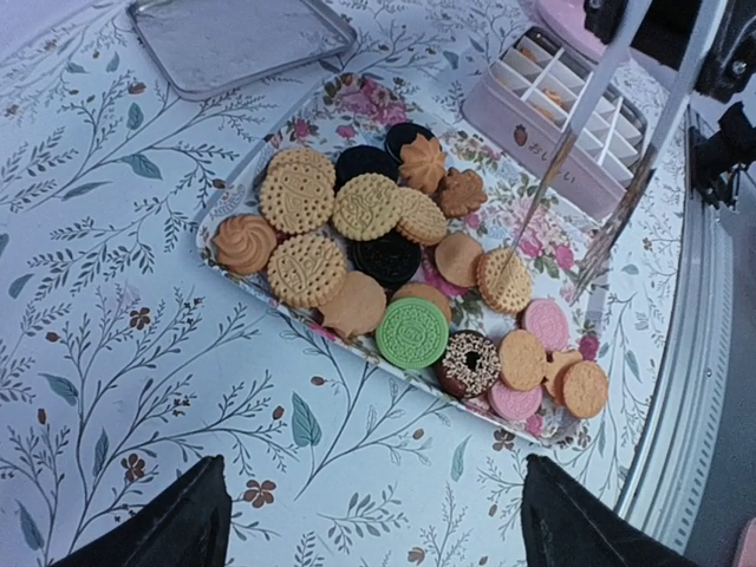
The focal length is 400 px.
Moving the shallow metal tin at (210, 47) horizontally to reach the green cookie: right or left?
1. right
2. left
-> 1. right
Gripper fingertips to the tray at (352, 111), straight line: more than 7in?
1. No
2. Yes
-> 2. Yes
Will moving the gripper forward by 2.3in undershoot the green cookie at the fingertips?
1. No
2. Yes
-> 2. Yes
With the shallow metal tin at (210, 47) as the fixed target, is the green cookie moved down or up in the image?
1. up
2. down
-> 1. up
